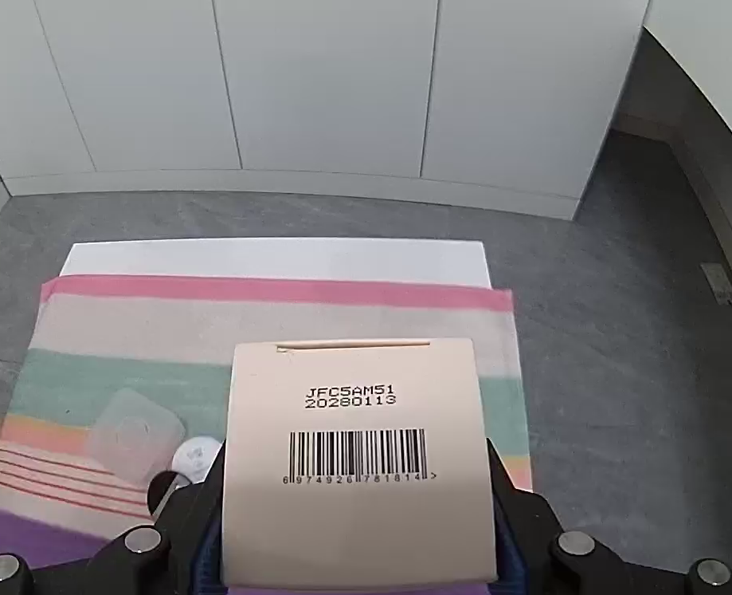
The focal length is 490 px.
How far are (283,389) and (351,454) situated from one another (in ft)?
0.06

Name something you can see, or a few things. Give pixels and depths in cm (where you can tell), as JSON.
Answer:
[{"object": "barcode", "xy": [360, 457], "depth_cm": 8.7}, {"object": "clear flat lid", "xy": [137, 433]}]

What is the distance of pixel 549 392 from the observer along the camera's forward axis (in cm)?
97.2

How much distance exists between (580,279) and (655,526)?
24.65 inches

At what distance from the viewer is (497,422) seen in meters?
0.46

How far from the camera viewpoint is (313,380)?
0.314ft

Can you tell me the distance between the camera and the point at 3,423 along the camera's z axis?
0.42 meters

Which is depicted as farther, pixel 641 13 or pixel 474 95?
pixel 474 95

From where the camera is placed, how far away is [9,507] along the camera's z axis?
37.0cm

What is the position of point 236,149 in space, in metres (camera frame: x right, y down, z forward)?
(-0.333, -0.385, 1.203)

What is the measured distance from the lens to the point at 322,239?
59.0 cm

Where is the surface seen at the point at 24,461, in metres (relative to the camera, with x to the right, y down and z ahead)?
(-0.358, 0.167, 0.402)

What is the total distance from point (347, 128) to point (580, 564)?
1159 mm

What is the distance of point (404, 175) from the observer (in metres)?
1.23

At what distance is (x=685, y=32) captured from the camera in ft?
2.13

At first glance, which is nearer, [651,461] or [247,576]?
[247,576]

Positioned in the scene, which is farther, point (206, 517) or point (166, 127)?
point (166, 127)

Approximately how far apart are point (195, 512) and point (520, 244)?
1.23 m
